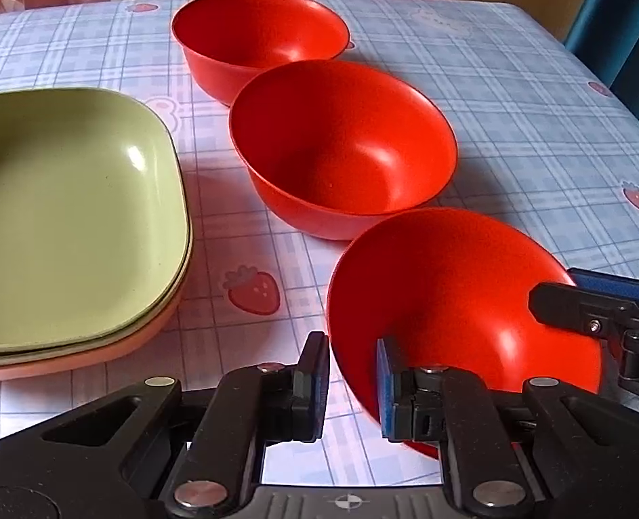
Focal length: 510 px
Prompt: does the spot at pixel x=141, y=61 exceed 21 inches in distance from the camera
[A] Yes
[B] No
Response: [B]

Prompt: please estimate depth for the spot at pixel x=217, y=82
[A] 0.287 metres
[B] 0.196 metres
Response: [A]

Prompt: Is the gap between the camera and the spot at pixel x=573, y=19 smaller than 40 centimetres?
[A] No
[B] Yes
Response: [A]

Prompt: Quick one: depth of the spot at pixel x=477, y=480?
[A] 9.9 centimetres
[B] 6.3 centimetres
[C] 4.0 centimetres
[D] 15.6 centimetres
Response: [B]

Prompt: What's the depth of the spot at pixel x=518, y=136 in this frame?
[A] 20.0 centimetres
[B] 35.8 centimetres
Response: [B]

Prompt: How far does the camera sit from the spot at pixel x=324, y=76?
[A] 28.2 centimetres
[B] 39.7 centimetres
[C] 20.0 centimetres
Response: [A]

